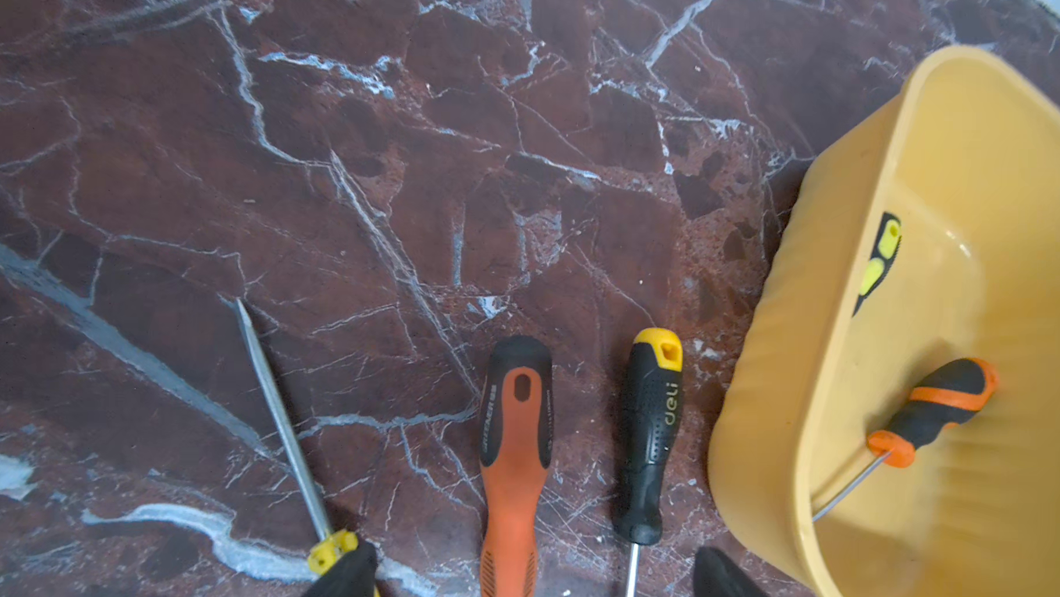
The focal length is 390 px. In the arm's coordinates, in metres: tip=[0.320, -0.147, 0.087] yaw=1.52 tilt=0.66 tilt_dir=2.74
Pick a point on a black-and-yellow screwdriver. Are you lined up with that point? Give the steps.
Black-and-yellow screwdriver: pixel (652, 389)
Spot straight below the gripper: (494, 510)
Offset right in the image ≈ 0.066 m
Offset up in the image ≈ 0.043 m
Image right, in the arm's axes = (cos(yaw), sin(yaw)) = (cos(1.52), sin(1.52)) = (0.051, 0.999)
Image up, in the arm's axes = (-sin(yaw), cos(yaw)) = (-0.999, 0.051)
Move = offset right * image right + offset up * image up = 0.066 * (0.051, 0.999) + 0.043 * (-0.999, 0.051) = (-0.040, 0.068) m
New position = tip + move = (0.320, -0.147) + (-0.040, 0.068) = (0.280, -0.079) m
Distance to move = sqrt((-0.040)^2 + 0.068^2) = 0.079 m
Lined up (within 0.02 m)? 0.079 >= 0.02, so no
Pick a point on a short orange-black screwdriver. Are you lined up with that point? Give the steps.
Short orange-black screwdriver: pixel (947, 399)
Spot straight below the gripper: (494, 510)
Offset right in the image ≈ 0.238 m
Offset up in the image ≈ 0.039 m
Image right, in the arm's axes = (cos(yaw), sin(yaw)) = (cos(1.52), sin(1.52)) = (0.051, 0.999)
Image up, in the arm's axes = (-sin(yaw), cos(yaw)) = (-0.999, 0.051)
Move = offset right * image right + offset up * image up = 0.238 * (0.051, 0.999) + 0.039 * (-0.999, 0.051) = (-0.027, 0.240) m
New position = tip + move = (0.320, -0.147) + (-0.027, 0.240) = (0.293, 0.093) m
Distance to move = sqrt((-0.027)^2 + 0.240^2) = 0.242 m
Lined up (within 0.02 m)? 0.242 >= 0.02, so no
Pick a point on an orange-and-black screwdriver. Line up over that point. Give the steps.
Orange-and-black screwdriver: pixel (516, 409)
Spot straight below the gripper: (494, 510)
Offset right in the image ≈ 0.006 m
Offset up in the image ≈ 0.036 m
Image right, in the arm's axes = (cos(yaw), sin(yaw)) = (cos(1.52), sin(1.52)) = (0.051, 0.999)
Image up, in the arm's axes = (-sin(yaw), cos(yaw)) = (-0.999, 0.051)
Move = offset right * image right + offset up * image up = 0.006 * (0.051, 0.999) + 0.036 * (-0.999, 0.051) = (-0.036, 0.008) m
New position = tip + move = (0.320, -0.147) + (-0.036, 0.008) = (0.284, -0.139) m
Distance to move = sqrt((-0.036)^2 + 0.008^2) = 0.037 m
Lined up before the move (within 0.02 m)? 0.037 >= 0.02, so no
